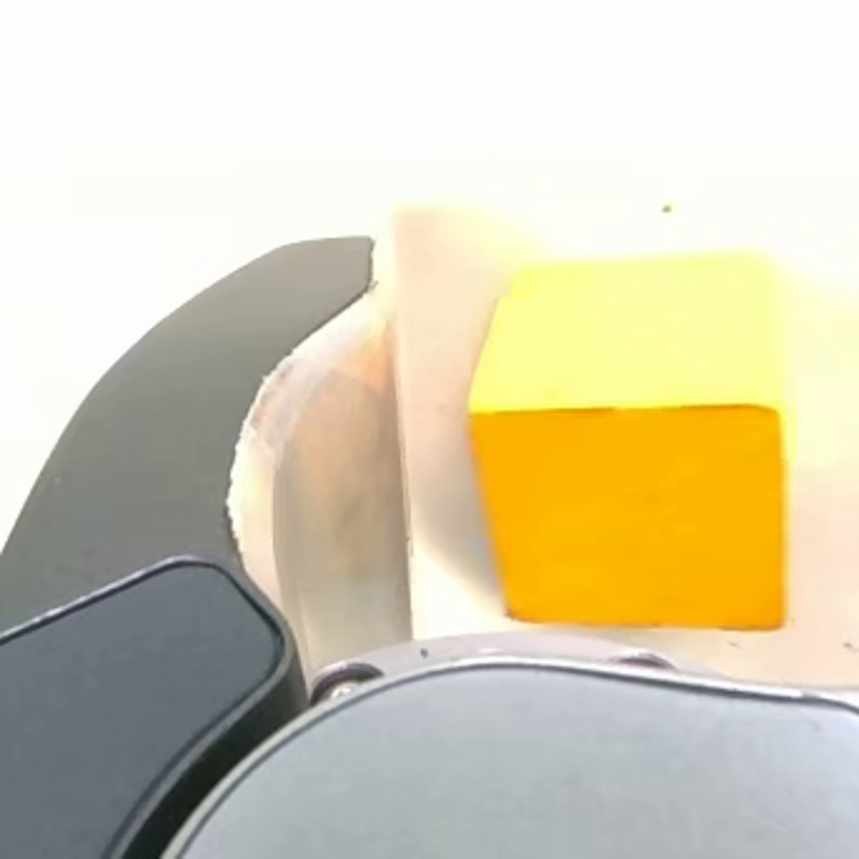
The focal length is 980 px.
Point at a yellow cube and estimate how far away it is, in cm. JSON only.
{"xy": [627, 394], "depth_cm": 12.4}
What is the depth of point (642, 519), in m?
0.13
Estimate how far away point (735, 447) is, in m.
0.12
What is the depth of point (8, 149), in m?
0.18
